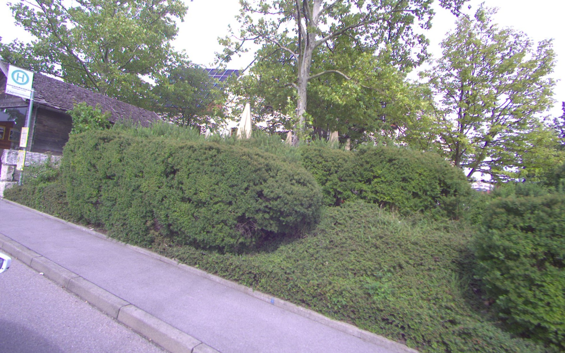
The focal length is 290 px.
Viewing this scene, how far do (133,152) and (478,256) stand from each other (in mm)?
4960

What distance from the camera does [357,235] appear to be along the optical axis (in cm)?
377

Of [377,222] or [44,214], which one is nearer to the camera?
[377,222]

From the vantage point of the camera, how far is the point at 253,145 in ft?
15.3

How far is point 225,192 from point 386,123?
293cm

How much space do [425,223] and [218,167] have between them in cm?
311

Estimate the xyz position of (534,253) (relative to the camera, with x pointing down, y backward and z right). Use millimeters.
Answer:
(514, -2254, 1944)

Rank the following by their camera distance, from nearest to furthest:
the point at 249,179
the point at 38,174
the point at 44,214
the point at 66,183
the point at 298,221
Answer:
the point at 249,179, the point at 298,221, the point at 66,183, the point at 44,214, the point at 38,174

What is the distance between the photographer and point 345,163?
523 centimetres

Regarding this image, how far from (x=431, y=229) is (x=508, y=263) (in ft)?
5.99

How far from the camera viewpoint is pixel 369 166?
15.7 ft

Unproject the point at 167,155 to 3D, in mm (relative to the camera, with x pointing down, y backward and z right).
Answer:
(-410, -4247, -1705)

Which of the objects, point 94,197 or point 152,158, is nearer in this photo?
point 152,158

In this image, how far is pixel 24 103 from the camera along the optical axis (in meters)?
8.48

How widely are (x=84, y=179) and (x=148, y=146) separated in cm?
174

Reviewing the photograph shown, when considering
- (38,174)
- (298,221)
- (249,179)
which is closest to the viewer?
(249,179)

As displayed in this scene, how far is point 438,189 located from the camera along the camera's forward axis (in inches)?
172

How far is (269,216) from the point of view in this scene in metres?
3.55

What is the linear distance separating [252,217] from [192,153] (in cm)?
131

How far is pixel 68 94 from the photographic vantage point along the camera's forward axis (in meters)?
9.54

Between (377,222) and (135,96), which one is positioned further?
(135,96)

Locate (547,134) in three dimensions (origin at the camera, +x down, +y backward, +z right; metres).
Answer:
(-1.90, -11.56, 10.51)

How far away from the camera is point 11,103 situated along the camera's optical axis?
29.2ft
